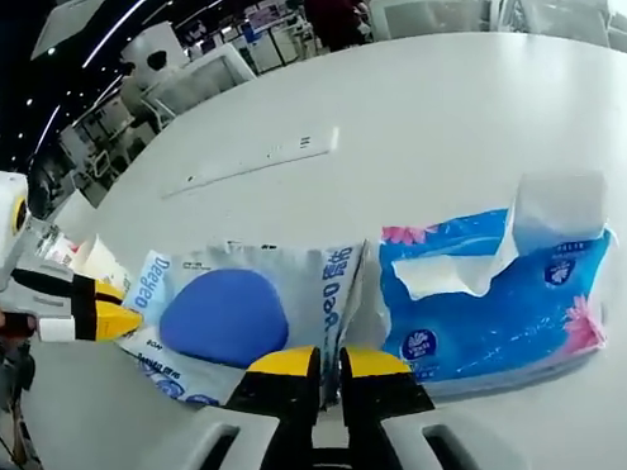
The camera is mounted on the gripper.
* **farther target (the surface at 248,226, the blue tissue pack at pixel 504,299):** surface at 248,226
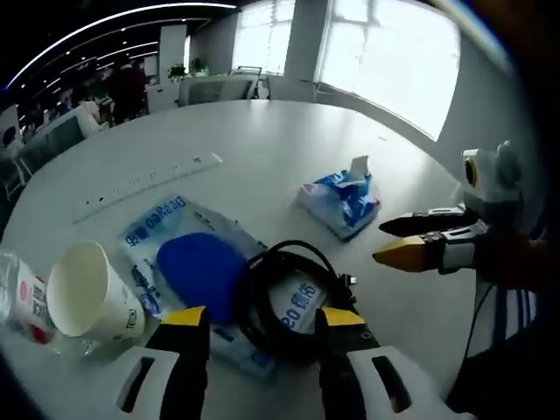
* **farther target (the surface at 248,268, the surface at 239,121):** surface at 239,121
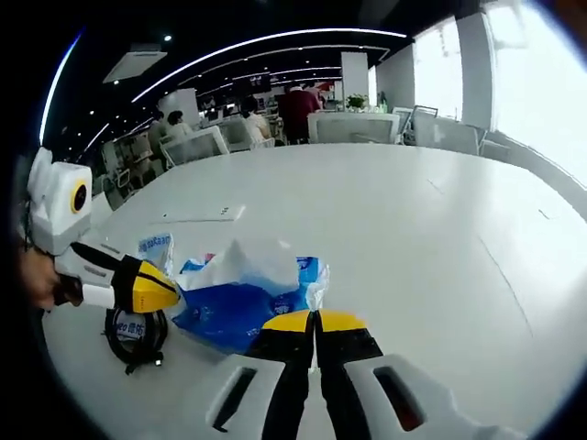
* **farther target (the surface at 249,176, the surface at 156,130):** surface at 156,130
